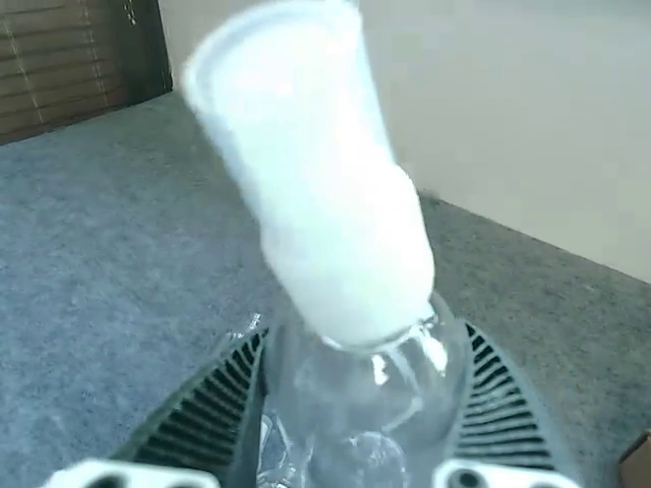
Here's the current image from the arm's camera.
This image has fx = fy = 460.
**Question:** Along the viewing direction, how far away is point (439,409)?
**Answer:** About 9.9 centimetres.

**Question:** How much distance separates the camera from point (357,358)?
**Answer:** Its depth is about 9.6 centimetres.

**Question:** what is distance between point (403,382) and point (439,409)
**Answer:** 1.1 centimetres

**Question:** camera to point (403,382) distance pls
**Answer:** It's about 9.7 centimetres away.

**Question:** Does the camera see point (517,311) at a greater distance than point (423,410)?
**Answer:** Yes.

